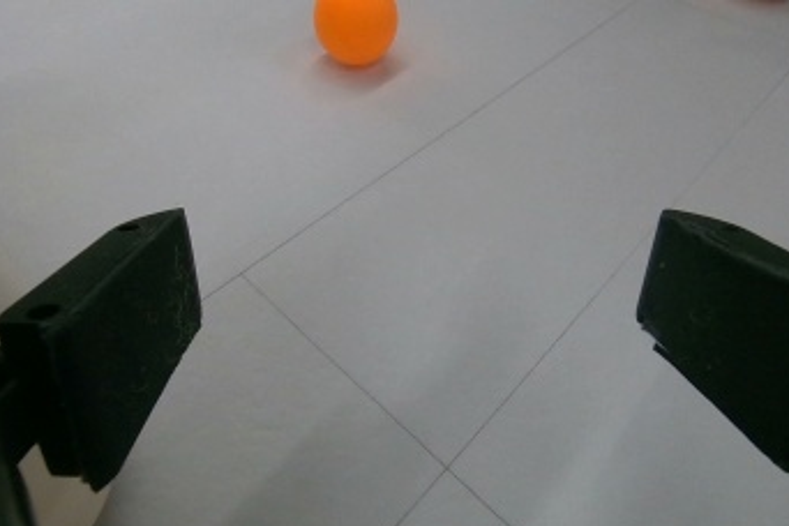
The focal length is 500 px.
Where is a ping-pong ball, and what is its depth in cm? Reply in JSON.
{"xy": [356, 24], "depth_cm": 22.3}
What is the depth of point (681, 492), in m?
0.128
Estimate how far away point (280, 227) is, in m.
0.179
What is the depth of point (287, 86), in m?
0.234
